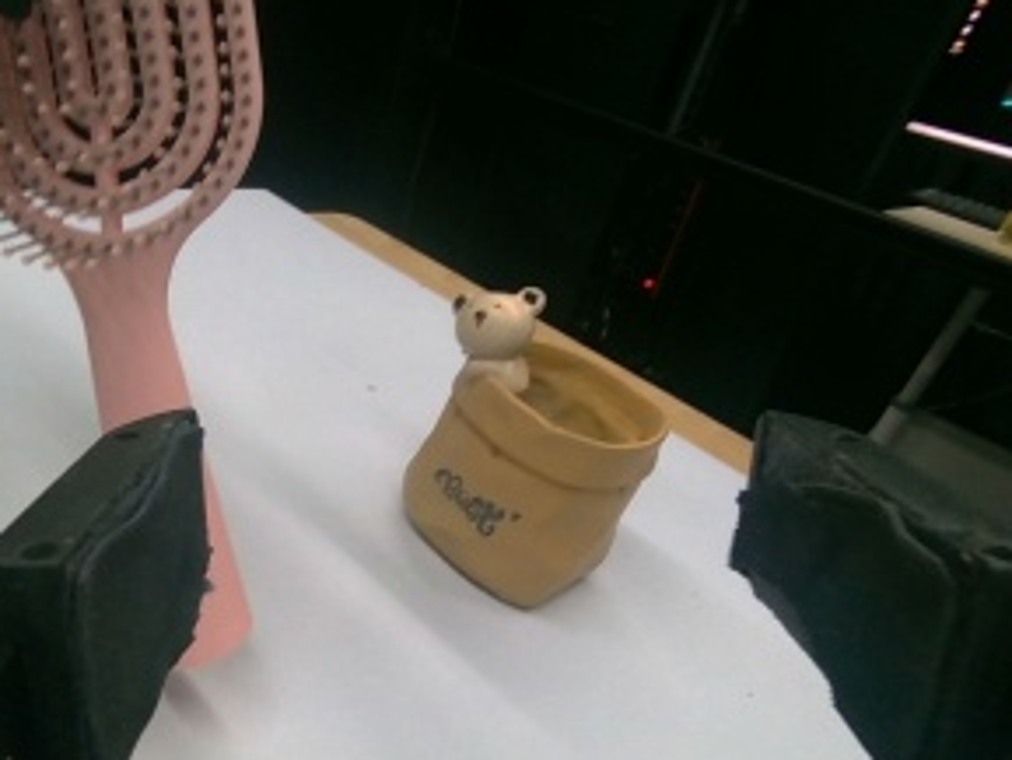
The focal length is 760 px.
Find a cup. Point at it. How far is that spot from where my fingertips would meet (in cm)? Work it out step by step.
Where the fingertips would meet: pixel (468, 450), depth ≈ 11.2 cm
Cup: pixel (527, 474), depth ≈ 26.0 cm
Forward = object depth − fingertip depth = 26.0 − 11.2 = 14.8 cm
Right of the fingertips ≈ 3.2 cm
Down from the fingertips ≈ 1.7 cm
Distance = √(forward² + right² + down²) = √(14.8² + 3.2² + 1.7²) = 15.2 cm
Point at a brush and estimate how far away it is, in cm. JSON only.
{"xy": [113, 250], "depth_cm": 18.2}
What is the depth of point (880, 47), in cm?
130.7
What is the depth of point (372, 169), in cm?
150.8
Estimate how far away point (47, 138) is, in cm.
17.4
